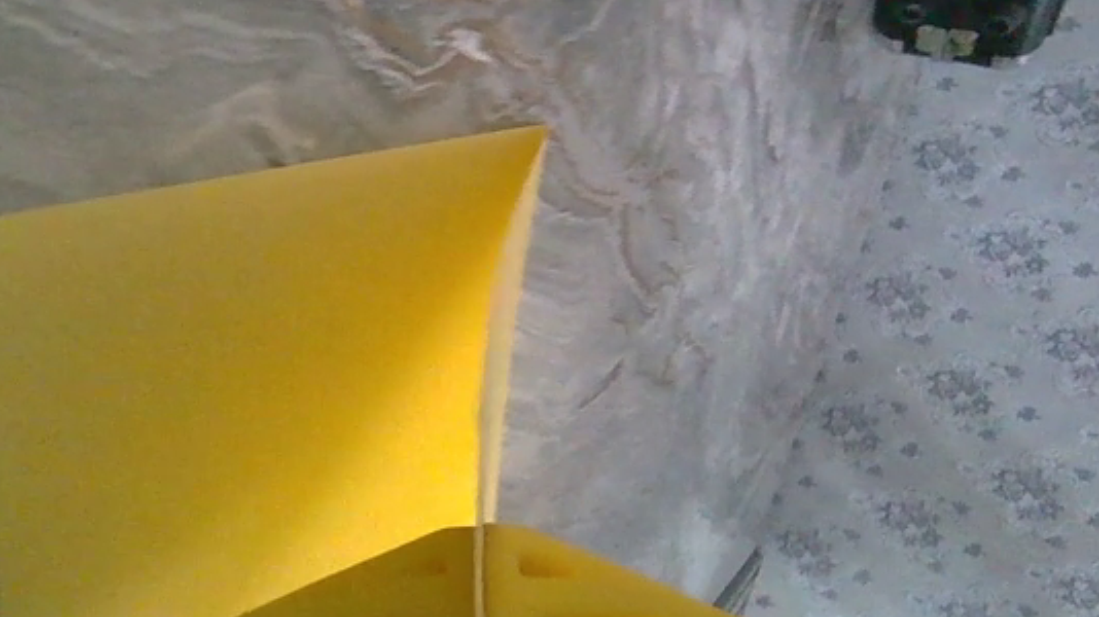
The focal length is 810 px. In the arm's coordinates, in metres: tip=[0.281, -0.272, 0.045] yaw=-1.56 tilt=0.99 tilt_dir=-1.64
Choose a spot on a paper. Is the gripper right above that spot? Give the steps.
Paper: at (239, 377)
Going straight down, the gripper lands at: (291, 473)
Gap right in the image ≈ -0.006 m
Gap up in the image ≈ 0.019 m
Image right, in the arm's axes = (cos(yaw), sin(yaw)) = (cos(-1.56), sin(-1.56)) = (0.011, -1.000)
Image up, in the arm's axes = (-sin(yaw), cos(yaw)) = (1.000, 0.011)
Move = gap right * image right + gap up * image up = -0.006 * (0.011, -1.000) + 0.019 * (1.000, 0.011) = (0.019, 0.006) m
Goal = tip + move = (0.281, -0.272) + (0.019, 0.006) = (0.300, -0.266) m
Length of the move = sqrt(0.019^2 + 0.006^2) = 0.01992 m
Lined up (within 0.02 m)? 0.01992 < 0.02, so yes
